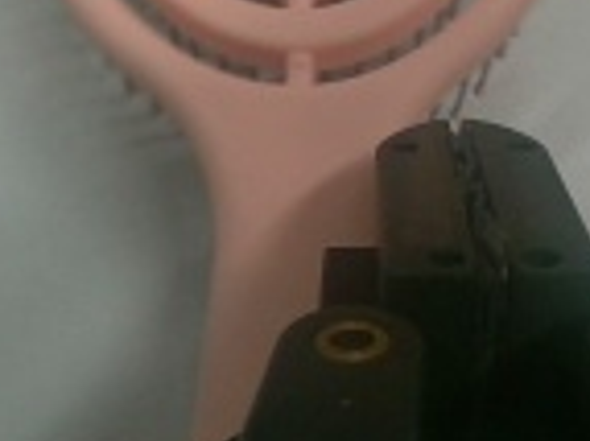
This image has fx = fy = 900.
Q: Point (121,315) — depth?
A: 12.7 centimeters.
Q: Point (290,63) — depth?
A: 9.7 centimeters.
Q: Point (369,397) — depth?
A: 6.6 centimeters.
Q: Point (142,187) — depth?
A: 13.3 centimeters.
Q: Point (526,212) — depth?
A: 8.5 centimeters.
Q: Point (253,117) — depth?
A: 9.7 centimeters.
